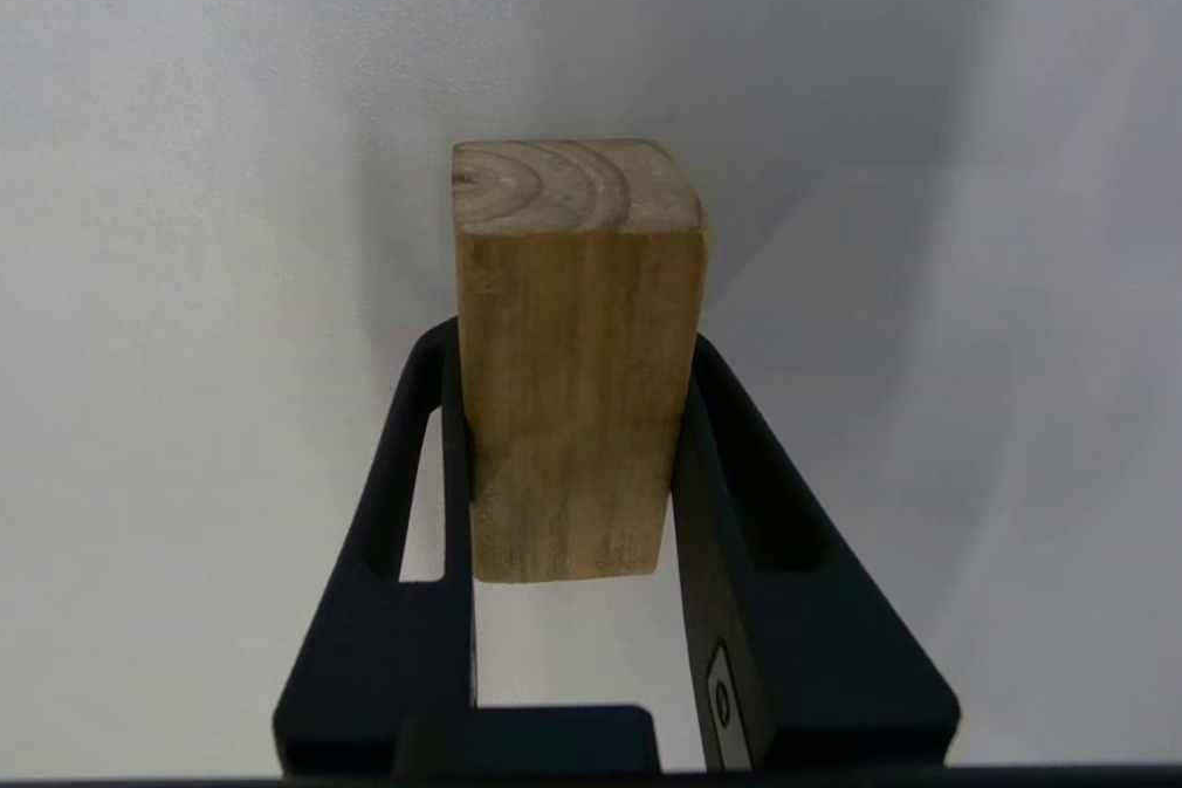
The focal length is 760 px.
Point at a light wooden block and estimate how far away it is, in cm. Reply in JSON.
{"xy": [572, 413], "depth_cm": 9.6}
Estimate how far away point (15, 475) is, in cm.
15.9
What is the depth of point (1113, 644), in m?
0.153
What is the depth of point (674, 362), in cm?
9.3
